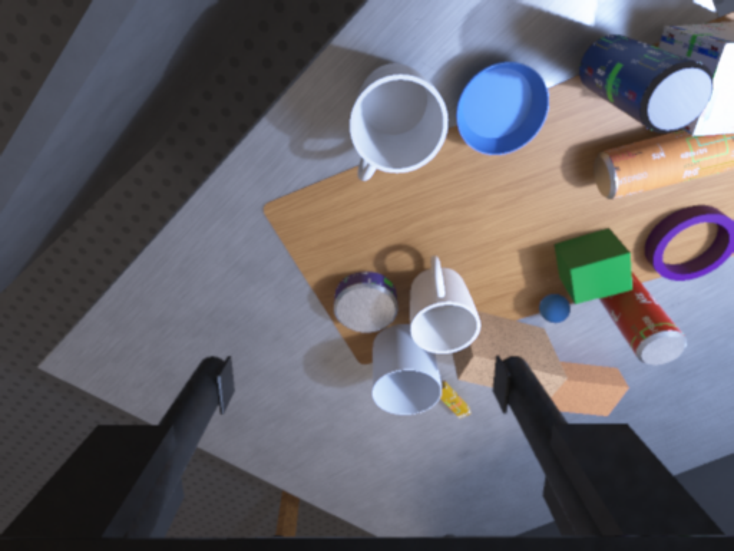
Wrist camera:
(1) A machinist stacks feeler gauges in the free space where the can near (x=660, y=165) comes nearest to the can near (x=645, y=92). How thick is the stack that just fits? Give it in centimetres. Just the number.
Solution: 5.8
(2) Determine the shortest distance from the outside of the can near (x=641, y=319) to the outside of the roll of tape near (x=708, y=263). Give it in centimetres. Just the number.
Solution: 2.2
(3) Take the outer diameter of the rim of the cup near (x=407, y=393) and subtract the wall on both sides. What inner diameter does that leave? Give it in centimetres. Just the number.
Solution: 9.1
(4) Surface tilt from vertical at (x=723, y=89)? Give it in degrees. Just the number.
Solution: 90
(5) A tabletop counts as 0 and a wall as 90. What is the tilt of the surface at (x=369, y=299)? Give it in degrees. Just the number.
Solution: 0
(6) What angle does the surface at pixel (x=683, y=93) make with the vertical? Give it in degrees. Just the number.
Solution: 90
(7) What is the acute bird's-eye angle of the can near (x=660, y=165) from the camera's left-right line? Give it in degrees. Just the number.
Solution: 17
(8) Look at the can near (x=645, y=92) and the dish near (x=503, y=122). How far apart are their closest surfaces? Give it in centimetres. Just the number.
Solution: 3.7
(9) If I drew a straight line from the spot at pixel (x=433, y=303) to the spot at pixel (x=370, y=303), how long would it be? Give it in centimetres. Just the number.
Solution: 9.3
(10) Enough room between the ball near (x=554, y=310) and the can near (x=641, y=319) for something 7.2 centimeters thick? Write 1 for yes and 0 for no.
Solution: 0
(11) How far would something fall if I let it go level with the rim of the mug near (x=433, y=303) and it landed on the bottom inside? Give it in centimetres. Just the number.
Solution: 7.3
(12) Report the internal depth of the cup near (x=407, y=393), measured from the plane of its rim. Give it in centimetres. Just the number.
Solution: 8.7
